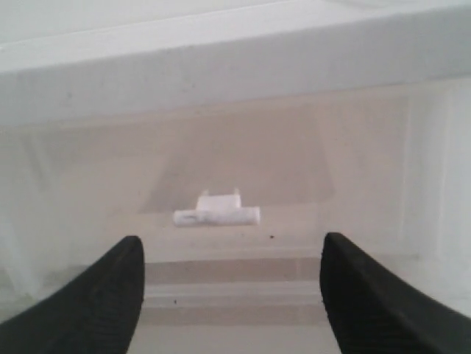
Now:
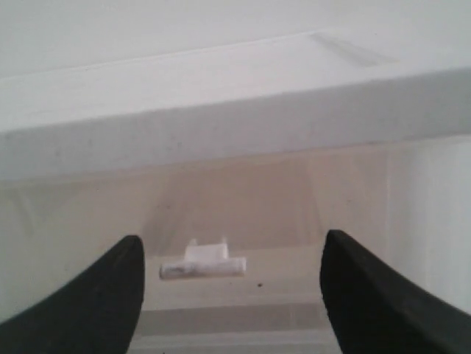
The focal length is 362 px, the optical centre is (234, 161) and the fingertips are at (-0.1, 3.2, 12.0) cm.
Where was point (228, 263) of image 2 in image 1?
[241, 212]
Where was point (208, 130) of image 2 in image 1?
[224, 71]
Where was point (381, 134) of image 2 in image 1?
[403, 74]
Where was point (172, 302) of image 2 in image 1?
[184, 253]
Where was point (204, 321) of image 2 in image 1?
[215, 271]
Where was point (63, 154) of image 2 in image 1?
[74, 96]
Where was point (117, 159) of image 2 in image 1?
[130, 102]
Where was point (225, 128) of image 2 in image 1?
[242, 68]
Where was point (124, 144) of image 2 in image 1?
[137, 86]
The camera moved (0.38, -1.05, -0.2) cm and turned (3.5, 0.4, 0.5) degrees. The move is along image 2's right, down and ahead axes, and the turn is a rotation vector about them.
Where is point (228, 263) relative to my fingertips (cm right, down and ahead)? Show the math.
Match in image 1: (241, 212)
Lens distortion: small
With the camera's turn undone = (241, 212) rotated by (-3.5, -0.4, -0.5) degrees = (239, 235)
Shift in y = 235 - 263 = -28 px
Pixels from centre = 235 - 161 = 74 px
Depth = (focal length * move down - pixels from centre * move ahead) / shift = (362 * (-1.05) - 74 * (-0.2)) / (-28) = (-380.1 - (-14.8)) / (-28) = -365.3 / (-28) = 13.0 cm
Right of the camera = (x - centre x) * depth / focal length = (228 - 234) * 13.0 / 362 = -0.2 cm
Down from the camera = (y - centre y) * depth / focal length = (263 - 161) * 13.0 / 362 = 3.7 cm
From the fingertips = (right, down, depth) - fingertips = (-0.2, 3.7, 13.0) - (-0.1, 3.2, 12.0) = (-0.1, 0.5, 1.0) cm
Between the fingers? maybe
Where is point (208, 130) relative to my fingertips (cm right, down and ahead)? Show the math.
Match in image 1: (224, 71)
Lens distortion: small
With the camera's turn undone = (224, 71) rotated by (-3.5, -0.4, -0.5) degrees = (221, 94)
Shift in y = 94 - 130 = -36 px
Pixels from centre = 94 - 161 = -67 px
Depth = (focal length * move down - pixels from centre * move ahead) / shift = (362 * (-1.05) - (-67) * (-0.2)) / (-36) = (-380.1 - 13.4) / (-36) = -393.5 / (-36) = 10.9 cm
Right of the camera = (x - centre x) * depth / focal length = (208 - 234) * 10.9 / 362 = -0.8 cm
Down from the camera = (y - centre y) * depth / focal length = (130 - 161) * 10.9 / 362 = -0.9 cm
From the fingertips = (right, down, depth) - fingertips = (-0.8, -0.9, 10.9) - (-0.1, 3.2, 12.0) = (-0.7, -4.1, -1.1) cm
Between the fingers? no
